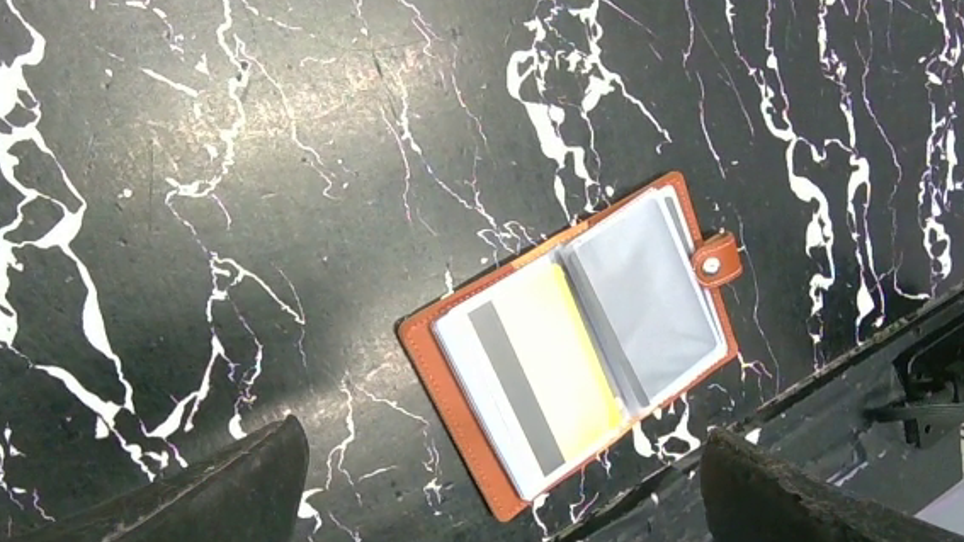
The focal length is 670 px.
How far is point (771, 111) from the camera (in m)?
0.35
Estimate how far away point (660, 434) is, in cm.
34.6
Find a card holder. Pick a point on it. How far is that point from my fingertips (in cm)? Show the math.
Where the fingertips would meet: pixel (499, 437), depth: about 14.9 cm
Card holder: pixel (624, 289), depth: about 30.9 cm
Ahead = object depth - fingertip depth = 30.9 - 14.9 = 16.0 cm
Right of the fingertips: about 5.6 cm
Down from the fingertips: about -4.8 cm
Distance = sqrt(ahead^2 + right^2 + down^2) = sqrt(16.0^2 + 5.6^2 + (-4.8)^2) = 17.6 cm
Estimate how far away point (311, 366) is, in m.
0.26
